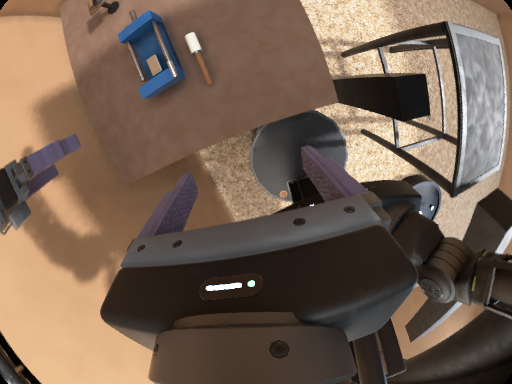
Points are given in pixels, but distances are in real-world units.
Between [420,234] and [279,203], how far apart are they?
49.14 inches

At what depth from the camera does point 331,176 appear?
11.5 cm

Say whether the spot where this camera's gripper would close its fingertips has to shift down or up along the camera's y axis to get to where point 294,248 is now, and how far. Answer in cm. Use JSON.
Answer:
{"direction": "down", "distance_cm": 3.9}

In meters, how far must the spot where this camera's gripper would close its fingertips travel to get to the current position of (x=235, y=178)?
1.237

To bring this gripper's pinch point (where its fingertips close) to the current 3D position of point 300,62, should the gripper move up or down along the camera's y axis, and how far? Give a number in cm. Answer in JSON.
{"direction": "up", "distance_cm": 27.5}

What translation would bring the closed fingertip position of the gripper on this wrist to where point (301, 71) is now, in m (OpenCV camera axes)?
(0.113, -0.256, 0.182)

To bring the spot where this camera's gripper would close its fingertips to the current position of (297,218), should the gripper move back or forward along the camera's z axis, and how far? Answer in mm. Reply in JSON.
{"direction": "back", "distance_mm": 113}

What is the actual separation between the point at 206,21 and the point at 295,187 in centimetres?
89.2

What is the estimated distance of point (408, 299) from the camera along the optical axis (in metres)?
2.317

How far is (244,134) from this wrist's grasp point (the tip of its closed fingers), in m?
1.118

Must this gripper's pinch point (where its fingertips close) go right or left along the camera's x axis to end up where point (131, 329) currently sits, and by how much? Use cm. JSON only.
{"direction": "left", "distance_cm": 3.3}

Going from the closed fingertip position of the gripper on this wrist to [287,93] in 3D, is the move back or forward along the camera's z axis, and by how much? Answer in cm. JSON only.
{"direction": "forward", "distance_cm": 21.2}

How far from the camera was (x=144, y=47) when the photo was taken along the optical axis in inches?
12.30

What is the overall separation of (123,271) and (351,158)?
147.1 centimetres

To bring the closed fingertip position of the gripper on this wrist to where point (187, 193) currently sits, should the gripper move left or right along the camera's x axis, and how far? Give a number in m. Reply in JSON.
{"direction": "left", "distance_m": 0.053}

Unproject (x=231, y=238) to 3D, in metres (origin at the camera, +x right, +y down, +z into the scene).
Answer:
(-0.009, 0.017, 0.069)

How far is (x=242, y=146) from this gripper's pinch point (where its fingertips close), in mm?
1140

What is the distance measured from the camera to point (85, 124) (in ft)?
1.444

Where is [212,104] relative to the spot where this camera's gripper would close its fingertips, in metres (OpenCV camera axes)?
(-0.096, -0.190, 0.231)

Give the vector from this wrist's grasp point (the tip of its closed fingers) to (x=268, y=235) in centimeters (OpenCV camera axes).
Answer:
(1.3, 3.7, -11.8)
